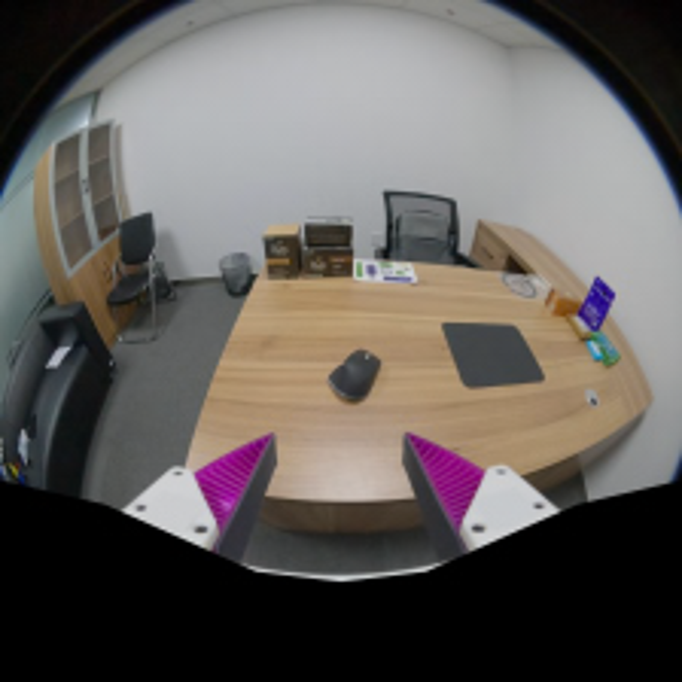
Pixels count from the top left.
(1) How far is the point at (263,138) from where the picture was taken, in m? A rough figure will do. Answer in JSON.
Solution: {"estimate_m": 1.37}
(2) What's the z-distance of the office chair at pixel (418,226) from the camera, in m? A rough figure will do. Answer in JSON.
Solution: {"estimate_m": 1.17}
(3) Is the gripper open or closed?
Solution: The gripper is open.
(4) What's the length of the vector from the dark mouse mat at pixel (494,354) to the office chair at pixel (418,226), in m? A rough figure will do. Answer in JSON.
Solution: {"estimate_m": 0.83}
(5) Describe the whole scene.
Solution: This is an office seen through a fisheye lens, with a large wooden desk holding a black mouse, a dark mat, some boxes, papers and a few small items along the right side. Behind the desk are a mesh-backed office chair and a low wooden cabinet, and to the left are a waste bin, a black chair, a glass-fronted cabinet and a black sofa. The walls are white and the floor is grey.
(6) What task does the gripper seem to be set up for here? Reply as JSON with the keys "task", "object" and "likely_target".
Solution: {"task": "pick up the mouse and probably place it on the mat", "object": "black computer mouse", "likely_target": "dark mouse mat"}
